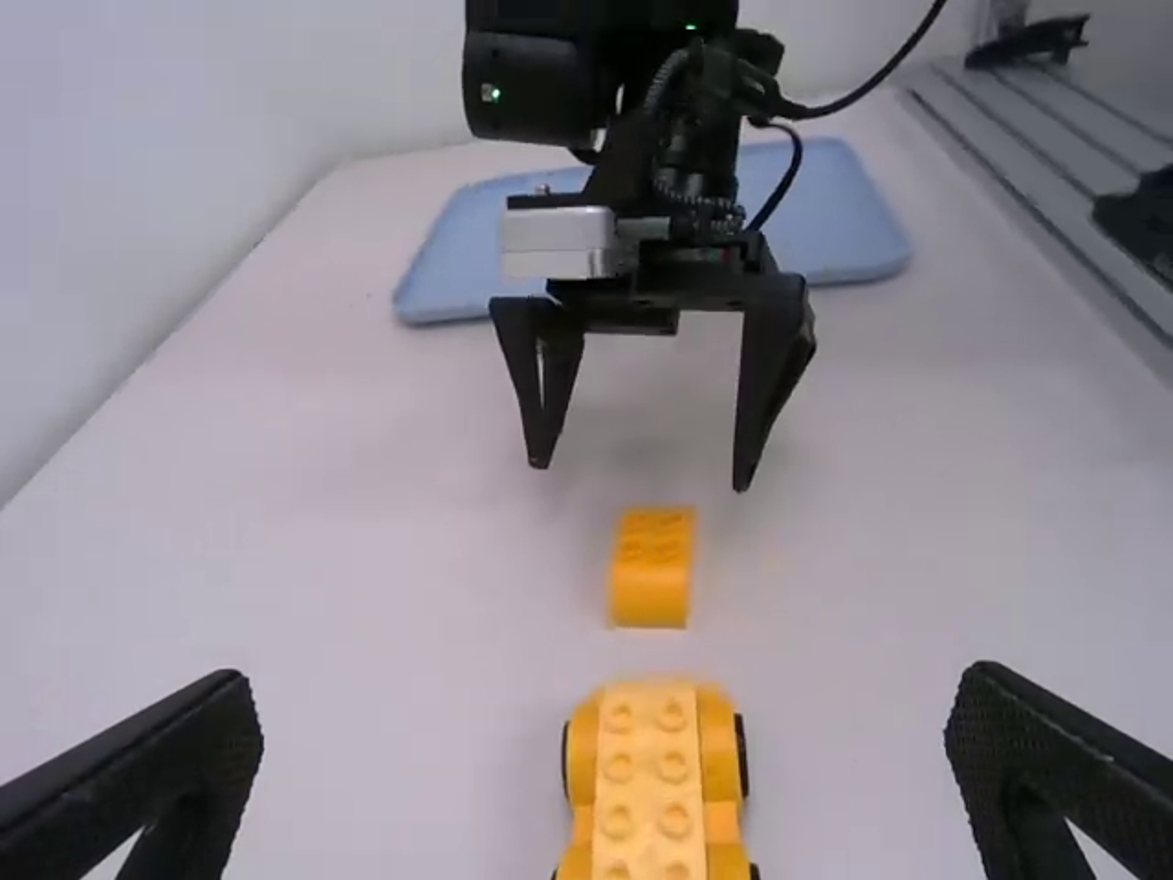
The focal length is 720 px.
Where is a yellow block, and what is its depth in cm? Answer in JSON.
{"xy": [653, 541], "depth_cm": 31.0}
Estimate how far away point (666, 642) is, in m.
0.29
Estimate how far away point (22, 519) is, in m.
0.42
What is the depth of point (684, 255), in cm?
28.2
